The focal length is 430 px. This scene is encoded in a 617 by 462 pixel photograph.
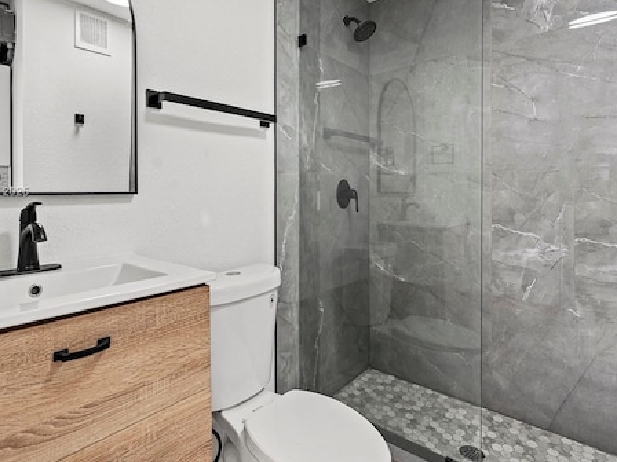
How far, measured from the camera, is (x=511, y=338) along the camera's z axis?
222 cm

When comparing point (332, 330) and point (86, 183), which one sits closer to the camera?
point (86, 183)

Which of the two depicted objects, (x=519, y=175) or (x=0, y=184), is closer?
(x=0, y=184)

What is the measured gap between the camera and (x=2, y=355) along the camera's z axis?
2.43 ft

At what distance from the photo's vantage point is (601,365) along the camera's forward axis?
200 centimetres

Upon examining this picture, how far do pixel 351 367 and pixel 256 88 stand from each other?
1.41m

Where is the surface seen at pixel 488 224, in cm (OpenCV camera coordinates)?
(91, -4, 223)

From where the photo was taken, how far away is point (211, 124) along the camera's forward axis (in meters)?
1.62

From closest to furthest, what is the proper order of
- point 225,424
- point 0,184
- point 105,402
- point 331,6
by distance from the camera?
point 105,402 < point 0,184 < point 225,424 < point 331,6

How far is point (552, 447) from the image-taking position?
2022mm

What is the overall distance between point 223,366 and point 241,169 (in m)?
0.78

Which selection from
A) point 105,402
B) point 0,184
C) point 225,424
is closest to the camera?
point 105,402

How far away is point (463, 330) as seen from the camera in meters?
1.78

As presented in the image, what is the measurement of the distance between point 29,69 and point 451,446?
1923mm

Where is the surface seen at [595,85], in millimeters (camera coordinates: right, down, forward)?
(1286, -658, 1919)

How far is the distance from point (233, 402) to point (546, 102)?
6.26ft

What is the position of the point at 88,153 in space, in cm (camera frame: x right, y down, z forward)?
(-66, -24, 125)

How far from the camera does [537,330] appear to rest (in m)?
2.14

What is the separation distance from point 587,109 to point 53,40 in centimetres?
214

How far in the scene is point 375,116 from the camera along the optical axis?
73.9 inches

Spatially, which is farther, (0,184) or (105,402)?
(0,184)

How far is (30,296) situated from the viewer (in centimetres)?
107

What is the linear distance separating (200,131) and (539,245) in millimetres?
1664
